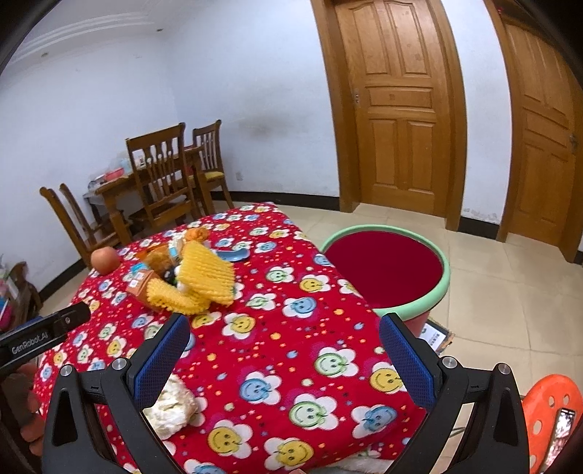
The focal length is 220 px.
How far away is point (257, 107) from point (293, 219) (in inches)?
42.68

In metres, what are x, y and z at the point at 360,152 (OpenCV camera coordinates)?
(0.615, -0.809, 1.688)

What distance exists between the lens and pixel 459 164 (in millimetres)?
1080

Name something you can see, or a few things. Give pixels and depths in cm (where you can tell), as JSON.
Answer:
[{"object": "yellow netting", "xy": [204, 277], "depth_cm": 26.3}, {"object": "orange stool", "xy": [547, 412]}]

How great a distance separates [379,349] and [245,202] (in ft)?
7.727

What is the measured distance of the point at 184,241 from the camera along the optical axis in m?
0.383

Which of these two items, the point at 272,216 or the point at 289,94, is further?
the point at 289,94

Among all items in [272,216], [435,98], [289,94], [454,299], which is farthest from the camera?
[289,94]

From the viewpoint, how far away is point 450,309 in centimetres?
80.0

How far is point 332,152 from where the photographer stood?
5.282ft

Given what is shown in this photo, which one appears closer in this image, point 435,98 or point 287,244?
point 287,244

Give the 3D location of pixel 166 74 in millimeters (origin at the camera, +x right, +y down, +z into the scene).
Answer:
(-1533, -2246, 1914)

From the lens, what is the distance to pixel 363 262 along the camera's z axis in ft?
1.565

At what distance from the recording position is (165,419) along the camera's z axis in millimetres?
129

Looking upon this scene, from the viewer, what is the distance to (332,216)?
177.2 centimetres

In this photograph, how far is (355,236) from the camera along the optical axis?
455mm

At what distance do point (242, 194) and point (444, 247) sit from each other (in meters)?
2.007

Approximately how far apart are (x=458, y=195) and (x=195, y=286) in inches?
65.00
